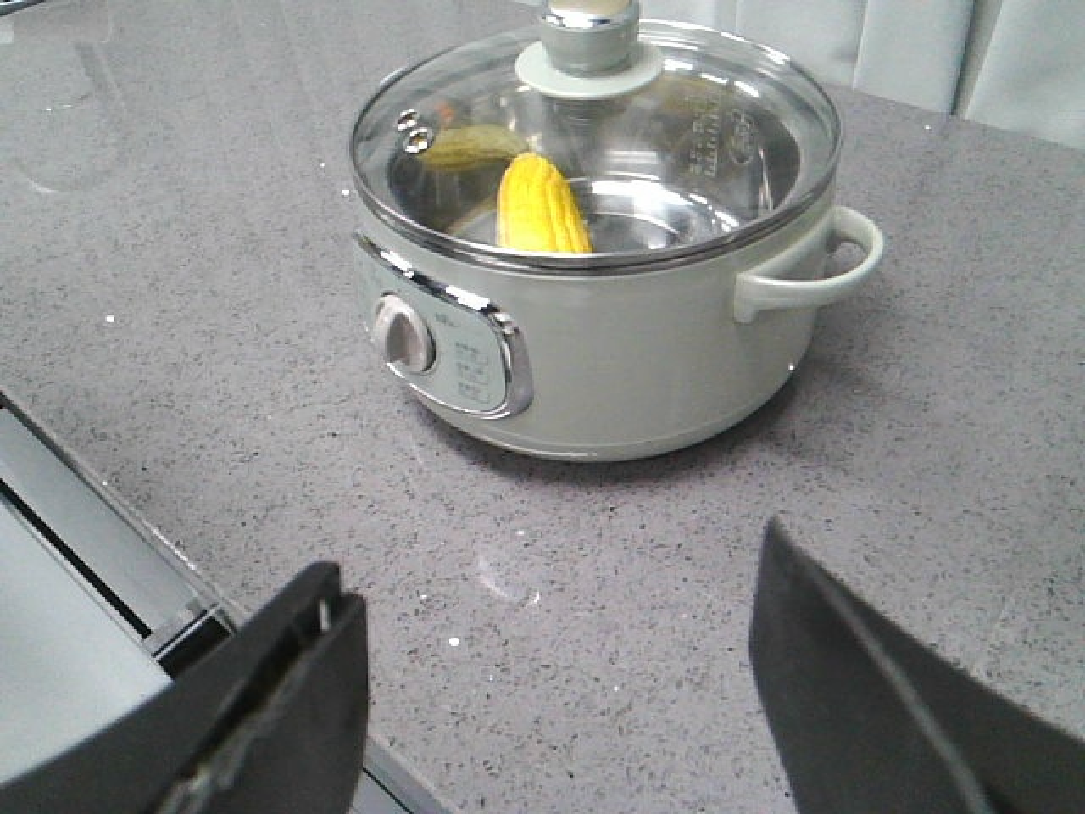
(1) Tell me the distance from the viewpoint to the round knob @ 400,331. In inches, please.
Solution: 15.1 inches
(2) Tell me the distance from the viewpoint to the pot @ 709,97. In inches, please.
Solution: 18.5 inches
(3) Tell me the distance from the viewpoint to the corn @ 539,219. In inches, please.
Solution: 17.2 inches
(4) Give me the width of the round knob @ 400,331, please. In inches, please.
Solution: 1.6 inches
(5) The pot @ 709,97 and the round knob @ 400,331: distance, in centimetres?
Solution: 22.8 centimetres
